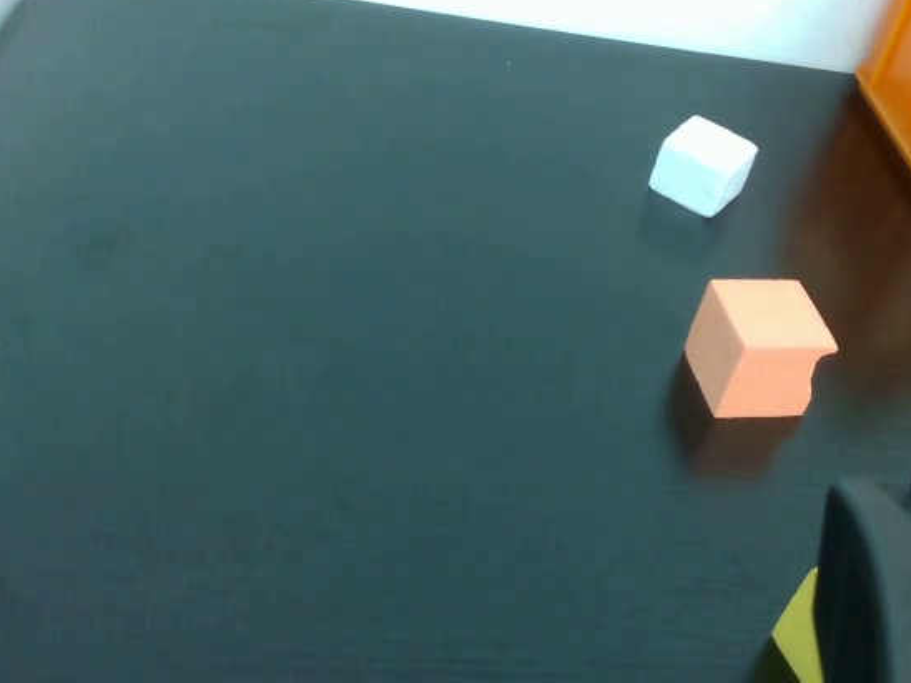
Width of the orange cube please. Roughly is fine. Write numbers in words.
six centimetres
